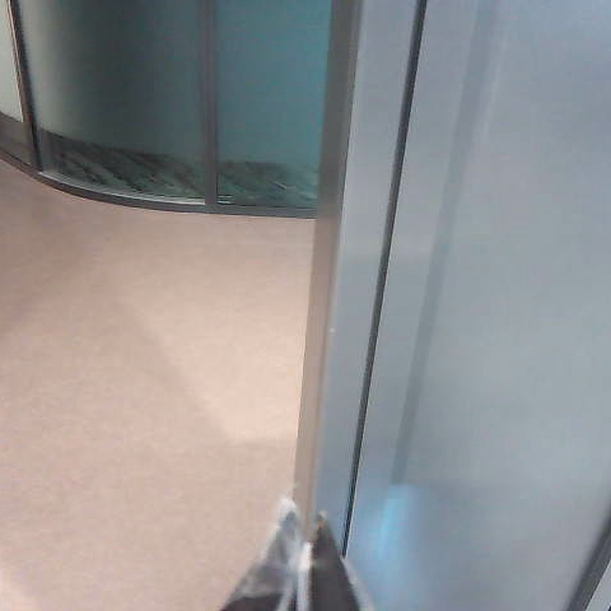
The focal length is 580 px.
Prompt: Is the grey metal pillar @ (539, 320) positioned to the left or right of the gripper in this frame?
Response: Right

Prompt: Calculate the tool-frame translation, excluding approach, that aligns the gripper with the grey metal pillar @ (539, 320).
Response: 0.118 m to the right, then 0.100 m down

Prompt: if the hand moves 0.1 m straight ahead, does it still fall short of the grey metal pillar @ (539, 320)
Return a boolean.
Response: True

